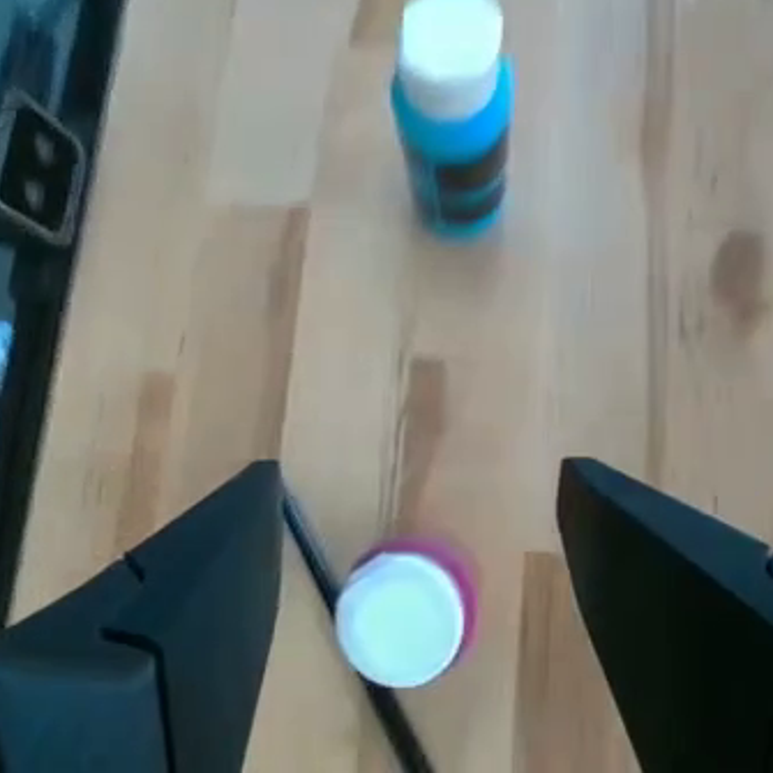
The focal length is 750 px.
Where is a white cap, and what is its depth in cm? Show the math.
Pixel: (404, 612)
Edge pixels: (400, 552), (400, 688)
Size in pixels = 688 - 552 = 136 px
True size ~ 2.8 cm
Depth = focal length * true size / size in pixels = 750 * 2.8 / 136 = 15.4 cm
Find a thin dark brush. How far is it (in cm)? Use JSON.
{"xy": [317, 564], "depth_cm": 25.8}
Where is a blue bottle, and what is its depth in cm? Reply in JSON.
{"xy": [451, 111], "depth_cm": 19.6}
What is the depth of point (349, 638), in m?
0.16
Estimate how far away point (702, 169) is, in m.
0.27
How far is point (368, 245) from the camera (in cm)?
28.2
